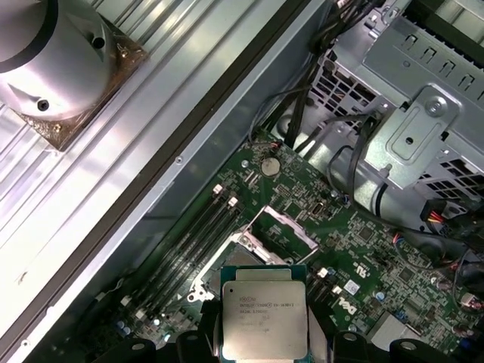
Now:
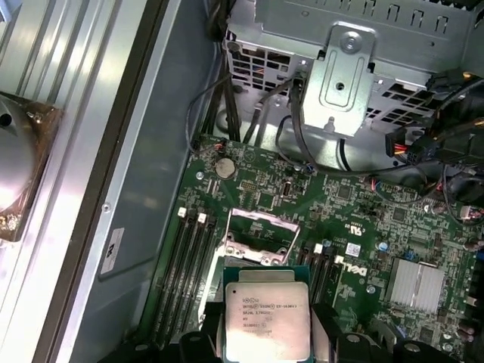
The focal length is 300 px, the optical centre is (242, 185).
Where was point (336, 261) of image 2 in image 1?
[334, 290]
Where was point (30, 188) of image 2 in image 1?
[92, 111]
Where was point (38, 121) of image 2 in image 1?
[123, 55]
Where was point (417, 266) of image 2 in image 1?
[403, 327]
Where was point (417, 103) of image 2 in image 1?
[469, 184]
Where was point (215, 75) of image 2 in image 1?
[295, 81]
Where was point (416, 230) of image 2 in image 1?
[415, 295]
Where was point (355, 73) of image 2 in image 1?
[428, 135]
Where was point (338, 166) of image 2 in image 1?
[369, 208]
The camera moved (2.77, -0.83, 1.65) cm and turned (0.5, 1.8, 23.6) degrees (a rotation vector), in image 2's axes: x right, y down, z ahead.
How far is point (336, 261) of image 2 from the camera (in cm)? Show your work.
In image 1: (334, 290)
Lens distortion: small
Without the rotation = (334, 290) rotated by (-0.5, -1.8, -23.6) degrees = (359, 248)
Parallax in x = 359 - 336 = 23 px
Pixels from centre = 359 - 242 = 117 px
Depth = (focal length · move right - pixels from centre · move ahead) / parallax = (300 · 2.77 - 117 · 1.65) / 23 = (831 - 193.05) / 23 = 637.95 / 23 = 27.7 cm
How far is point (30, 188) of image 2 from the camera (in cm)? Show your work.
In image 1: (92, 111)
Lens distortion: small
Without the rotation = (92, 111) rotated by (-0.5, -1.8, -23.6) degrees = (63, 182)
Parallax in x = 63 - 30 = 33 px
Pixels from centre = 63 - 242 = -179 px
Depth = (focal length · move right - pixels from centre · move ahead) / parallax = (300 · 2.77 - (-179) · 1.65) / 33 = (831 - (-295.35)) / 33 = 1126.35 / 33 = 34.1 cm
